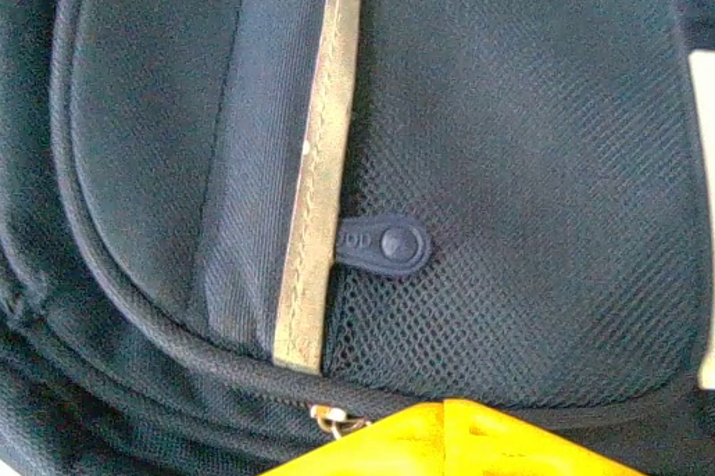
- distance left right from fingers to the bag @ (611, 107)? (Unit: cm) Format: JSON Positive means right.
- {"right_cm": 4.8}
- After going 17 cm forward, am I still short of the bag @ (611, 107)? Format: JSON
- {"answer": false}
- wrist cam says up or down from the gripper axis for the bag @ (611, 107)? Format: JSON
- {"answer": "up"}
